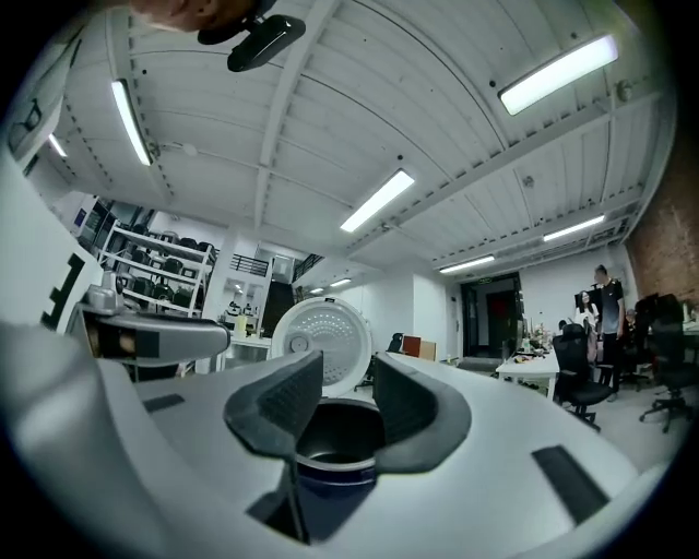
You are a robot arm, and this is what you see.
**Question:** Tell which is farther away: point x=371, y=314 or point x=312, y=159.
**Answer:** point x=371, y=314

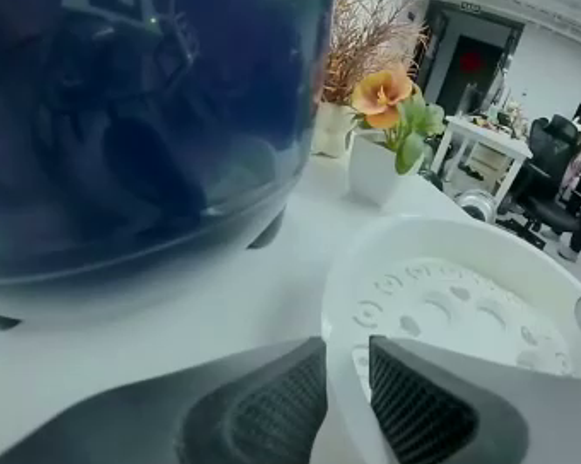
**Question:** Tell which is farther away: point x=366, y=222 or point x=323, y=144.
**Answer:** point x=323, y=144

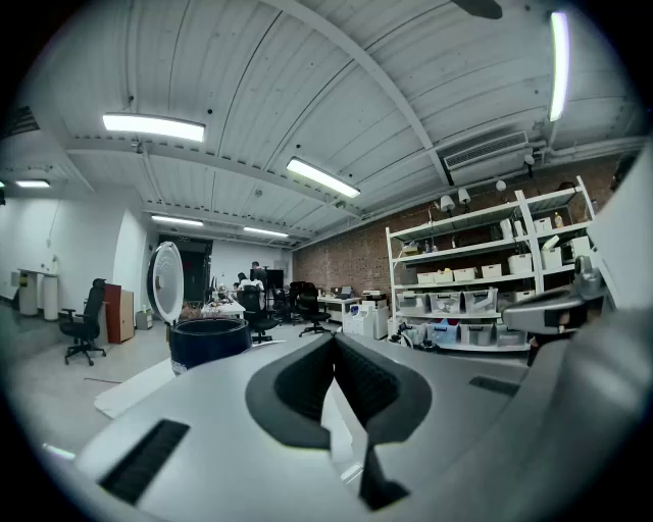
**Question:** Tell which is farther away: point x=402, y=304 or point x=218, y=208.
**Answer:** point x=218, y=208

